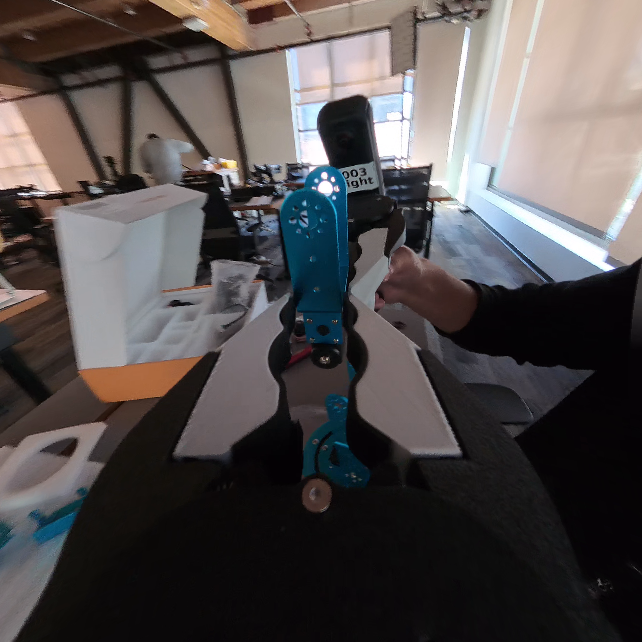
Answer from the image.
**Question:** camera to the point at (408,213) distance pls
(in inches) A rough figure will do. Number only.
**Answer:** 85

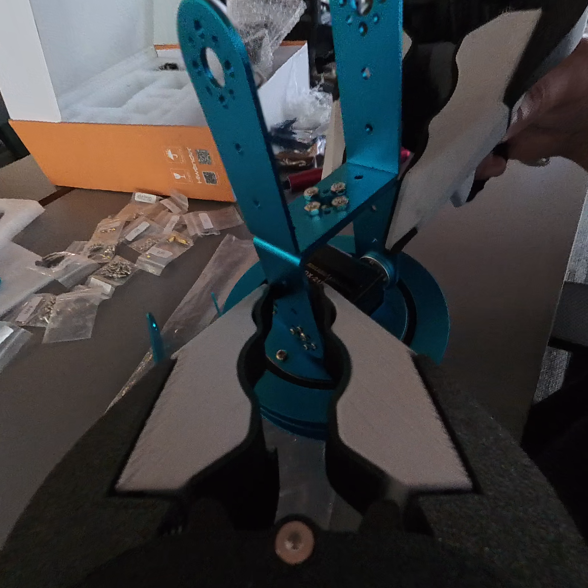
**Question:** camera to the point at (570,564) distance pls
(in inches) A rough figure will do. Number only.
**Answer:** 2

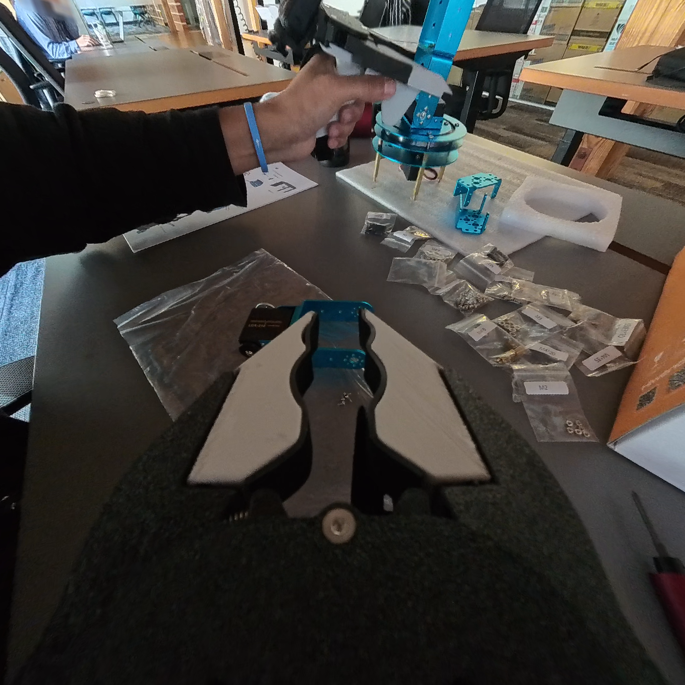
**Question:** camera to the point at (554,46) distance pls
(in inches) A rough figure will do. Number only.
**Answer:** 118

